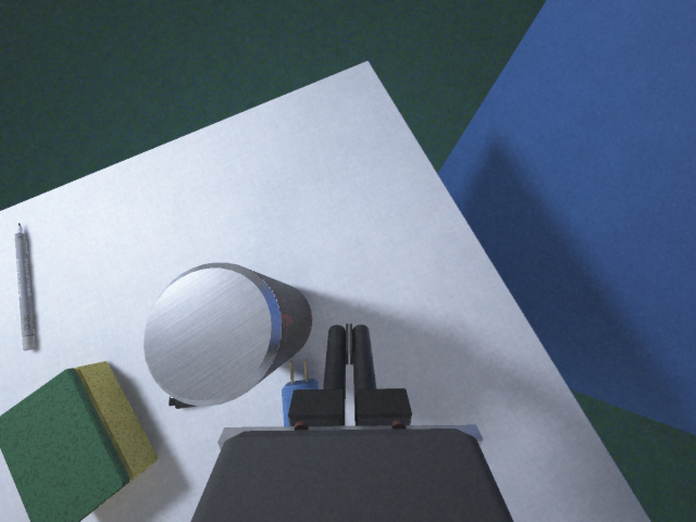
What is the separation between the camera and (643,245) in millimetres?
363

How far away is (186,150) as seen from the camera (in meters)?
0.271

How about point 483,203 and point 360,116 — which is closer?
point 360,116

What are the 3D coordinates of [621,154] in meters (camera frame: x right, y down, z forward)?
(0.388, -0.150, 0.341)

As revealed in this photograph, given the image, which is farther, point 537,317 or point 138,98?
point 138,98

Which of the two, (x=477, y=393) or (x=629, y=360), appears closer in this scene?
(x=477, y=393)

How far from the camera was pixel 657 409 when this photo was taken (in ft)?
1.485

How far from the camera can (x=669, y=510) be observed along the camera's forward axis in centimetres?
90.6

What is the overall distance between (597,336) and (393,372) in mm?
558

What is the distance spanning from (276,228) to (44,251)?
0.798 ft

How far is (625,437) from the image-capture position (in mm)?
956

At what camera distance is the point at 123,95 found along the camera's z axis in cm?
132.6

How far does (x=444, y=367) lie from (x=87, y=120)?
6.662ft

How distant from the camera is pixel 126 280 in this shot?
0.243 m

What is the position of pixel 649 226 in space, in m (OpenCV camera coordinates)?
(0.435, -0.049, 0.347)

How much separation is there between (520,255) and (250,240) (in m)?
0.639

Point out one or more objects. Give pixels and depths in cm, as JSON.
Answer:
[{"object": "can", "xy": [222, 332], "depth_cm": 12.4}, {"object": "sponge", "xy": [73, 444], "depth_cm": 18.4}, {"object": "pen", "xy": [24, 289], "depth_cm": 23.7}]

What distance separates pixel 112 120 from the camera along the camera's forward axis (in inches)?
50.99
